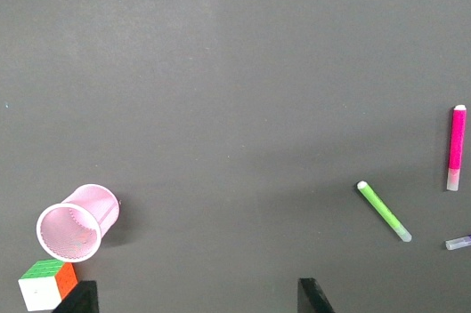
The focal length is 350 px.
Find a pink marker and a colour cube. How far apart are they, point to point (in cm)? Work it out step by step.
Pink marker: pixel (456, 146), depth ≈ 51.3 cm
Colour cube: pixel (47, 282), depth ≈ 54.3 cm
Difference in the image plane ≈ 66.3 cm
Depth difference = 54.3 − 51.3 = 3.0 cm
Distance = √(difference in the image plane² + depth difference²) = √(66.3² + 3.0²) = 66.4 cm
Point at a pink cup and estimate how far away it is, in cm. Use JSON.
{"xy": [76, 221], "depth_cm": 54.6}
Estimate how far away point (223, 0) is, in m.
0.475
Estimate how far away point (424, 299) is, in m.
0.595
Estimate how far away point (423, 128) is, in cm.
51.4
